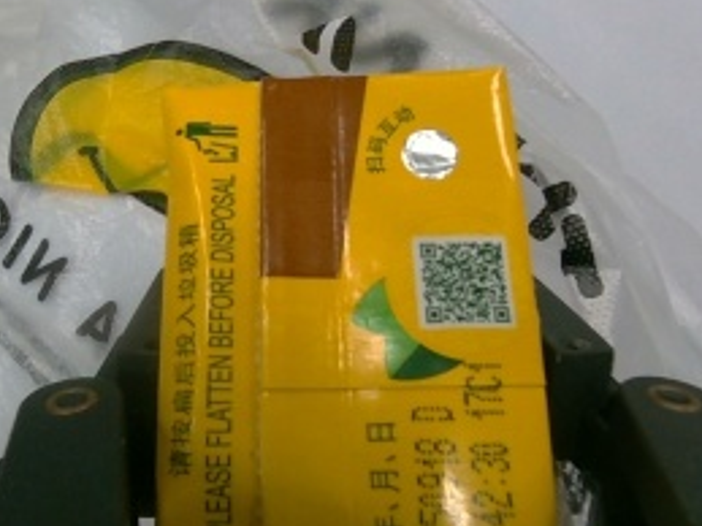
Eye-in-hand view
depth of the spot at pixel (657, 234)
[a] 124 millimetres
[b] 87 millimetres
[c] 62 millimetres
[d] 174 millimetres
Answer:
[d] 174 millimetres
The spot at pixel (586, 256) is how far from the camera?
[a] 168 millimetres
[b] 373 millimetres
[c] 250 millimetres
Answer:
[a] 168 millimetres
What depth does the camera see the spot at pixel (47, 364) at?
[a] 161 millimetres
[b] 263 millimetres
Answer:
[a] 161 millimetres
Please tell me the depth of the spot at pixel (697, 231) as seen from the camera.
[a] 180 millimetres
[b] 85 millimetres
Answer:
[a] 180 millimetres
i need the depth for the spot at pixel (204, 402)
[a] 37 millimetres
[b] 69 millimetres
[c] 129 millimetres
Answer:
[b] 69 millimetres
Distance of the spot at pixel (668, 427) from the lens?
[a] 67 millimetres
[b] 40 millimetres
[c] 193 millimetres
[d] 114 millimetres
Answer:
[a] 67 millimetres
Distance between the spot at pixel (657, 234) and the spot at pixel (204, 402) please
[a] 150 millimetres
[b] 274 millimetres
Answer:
[a] 150 millimetres
